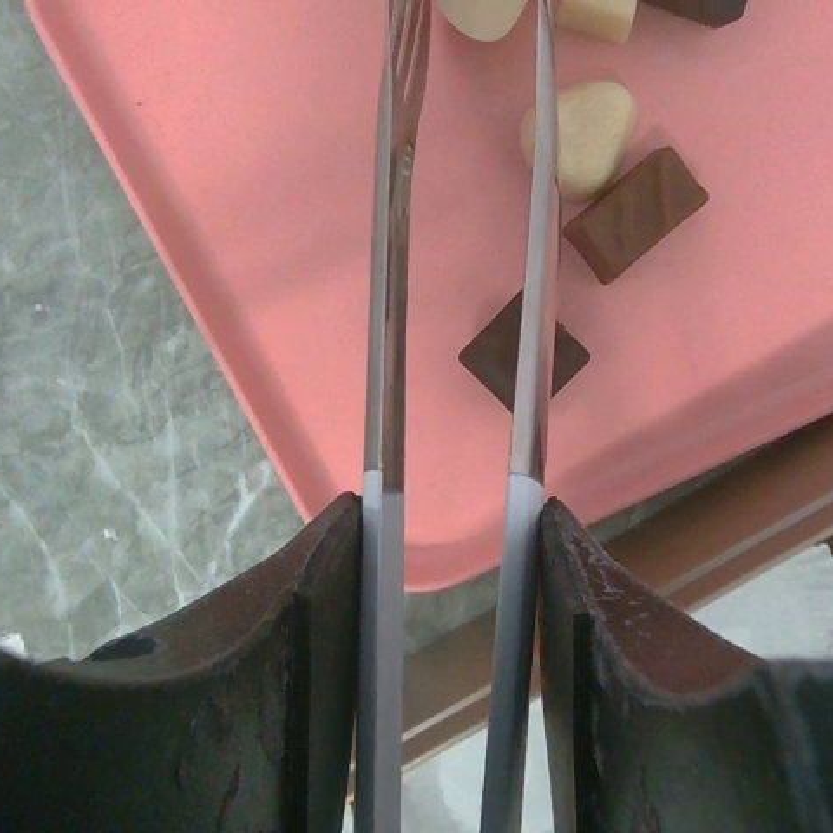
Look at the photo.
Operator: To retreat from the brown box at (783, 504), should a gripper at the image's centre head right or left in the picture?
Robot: left
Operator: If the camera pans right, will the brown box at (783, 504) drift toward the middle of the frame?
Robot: yes
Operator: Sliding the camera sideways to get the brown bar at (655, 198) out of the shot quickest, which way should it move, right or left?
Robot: left
